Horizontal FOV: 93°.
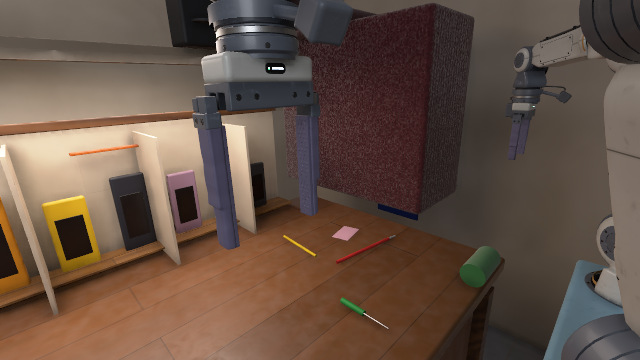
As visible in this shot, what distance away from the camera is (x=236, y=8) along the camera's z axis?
201mm

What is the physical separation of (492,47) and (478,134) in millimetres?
406

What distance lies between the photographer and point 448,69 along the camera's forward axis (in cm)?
122.9

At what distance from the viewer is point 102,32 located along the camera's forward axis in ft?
4.775

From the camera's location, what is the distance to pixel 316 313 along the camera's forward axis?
31.60 inches

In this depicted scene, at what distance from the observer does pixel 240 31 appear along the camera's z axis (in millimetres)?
209

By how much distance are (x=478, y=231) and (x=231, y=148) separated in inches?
53.36

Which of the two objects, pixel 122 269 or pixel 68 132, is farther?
pixel 122 269

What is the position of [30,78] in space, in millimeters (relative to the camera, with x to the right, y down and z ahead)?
(-1256, -440, 1313)

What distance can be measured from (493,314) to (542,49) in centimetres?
151.3

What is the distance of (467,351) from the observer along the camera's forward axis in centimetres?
110.7

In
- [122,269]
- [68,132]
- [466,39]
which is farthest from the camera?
[466,39]

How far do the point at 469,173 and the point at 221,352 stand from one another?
1.441 m

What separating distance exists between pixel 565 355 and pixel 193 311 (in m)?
0.805

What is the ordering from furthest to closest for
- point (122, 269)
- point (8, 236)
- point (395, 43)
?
1. point (395, 43)
2. point (122, 269)
3. point (8, 236)

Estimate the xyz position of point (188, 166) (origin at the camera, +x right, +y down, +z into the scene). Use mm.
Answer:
(-543, -56, 1251)

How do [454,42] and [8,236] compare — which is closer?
[8,236]

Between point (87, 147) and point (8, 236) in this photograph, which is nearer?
point (8, 236)

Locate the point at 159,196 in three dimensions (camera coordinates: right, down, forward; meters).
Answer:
(-0.538, 0.055, 1.015)

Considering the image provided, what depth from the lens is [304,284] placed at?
92.2cm

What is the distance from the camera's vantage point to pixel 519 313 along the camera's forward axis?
1.594 metres

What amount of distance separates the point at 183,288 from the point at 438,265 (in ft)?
2.659

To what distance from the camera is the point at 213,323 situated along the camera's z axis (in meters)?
0.778
